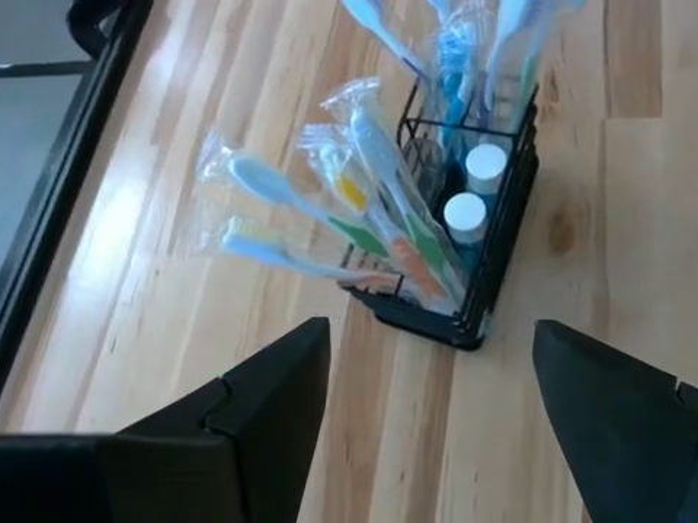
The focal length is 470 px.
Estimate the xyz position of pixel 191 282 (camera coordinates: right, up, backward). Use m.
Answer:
(-0.137, -0.019, -0.426)

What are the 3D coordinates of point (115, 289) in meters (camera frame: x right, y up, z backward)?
(-0.214, -0.026, -0.453)

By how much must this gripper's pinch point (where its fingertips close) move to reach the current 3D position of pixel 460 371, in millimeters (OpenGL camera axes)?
(58, -57, -214)

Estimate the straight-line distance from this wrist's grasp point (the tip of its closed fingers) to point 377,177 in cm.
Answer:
11.0

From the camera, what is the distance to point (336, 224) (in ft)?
0.787

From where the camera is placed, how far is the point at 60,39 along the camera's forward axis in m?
2.180

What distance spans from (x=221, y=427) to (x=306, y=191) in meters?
0.367

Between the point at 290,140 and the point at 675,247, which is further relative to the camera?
the point at 290,140

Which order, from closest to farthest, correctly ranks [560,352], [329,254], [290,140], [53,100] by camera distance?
[560,352] → [329,254] → [290,140] → [53,100]

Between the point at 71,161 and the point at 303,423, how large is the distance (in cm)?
52.3

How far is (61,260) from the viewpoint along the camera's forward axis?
0.488m

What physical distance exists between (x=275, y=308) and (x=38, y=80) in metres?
2.304

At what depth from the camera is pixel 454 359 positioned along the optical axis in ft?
1.070

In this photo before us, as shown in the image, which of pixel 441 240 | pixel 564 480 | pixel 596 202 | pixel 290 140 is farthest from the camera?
pixel 290 140

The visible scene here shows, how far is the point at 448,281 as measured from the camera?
0.835 feet

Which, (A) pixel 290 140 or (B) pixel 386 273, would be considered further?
(A) pixel 290 140

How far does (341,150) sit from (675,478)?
5.84 inches

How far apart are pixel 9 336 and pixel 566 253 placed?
1.619ft

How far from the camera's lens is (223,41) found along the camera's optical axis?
0.522 meters

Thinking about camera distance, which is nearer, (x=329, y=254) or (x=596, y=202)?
(x=596, y=202)

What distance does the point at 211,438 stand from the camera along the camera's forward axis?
0.059 metres

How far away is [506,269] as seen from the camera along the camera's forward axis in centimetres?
33.4

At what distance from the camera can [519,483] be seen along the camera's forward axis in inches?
11.29

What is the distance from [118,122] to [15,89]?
2108 millimetres

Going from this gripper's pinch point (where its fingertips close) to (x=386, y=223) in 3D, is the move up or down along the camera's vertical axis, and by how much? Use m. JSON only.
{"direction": "up", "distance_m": 0.038}

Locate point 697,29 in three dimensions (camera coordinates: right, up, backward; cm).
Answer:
(27.3, 18.2, -34.5)

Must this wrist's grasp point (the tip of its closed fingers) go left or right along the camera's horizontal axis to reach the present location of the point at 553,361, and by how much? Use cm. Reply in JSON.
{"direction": "right", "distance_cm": 2.1}
